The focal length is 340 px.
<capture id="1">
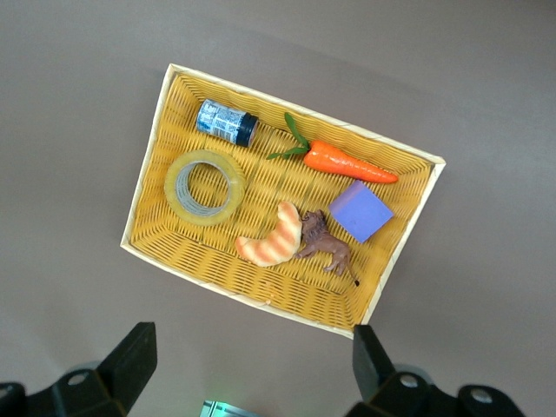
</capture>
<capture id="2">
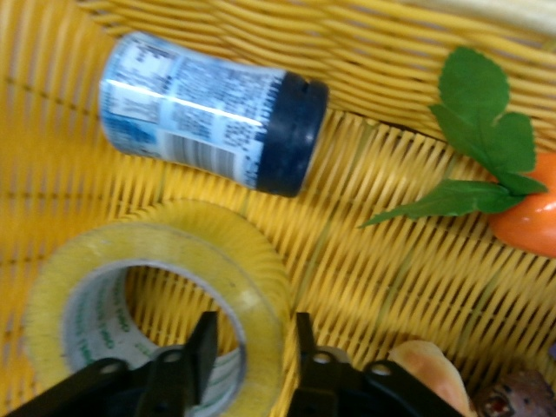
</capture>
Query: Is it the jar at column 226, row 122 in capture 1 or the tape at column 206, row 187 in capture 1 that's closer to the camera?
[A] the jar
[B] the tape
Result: A
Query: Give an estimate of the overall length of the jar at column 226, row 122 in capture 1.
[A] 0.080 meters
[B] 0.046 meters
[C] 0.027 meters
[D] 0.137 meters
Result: A
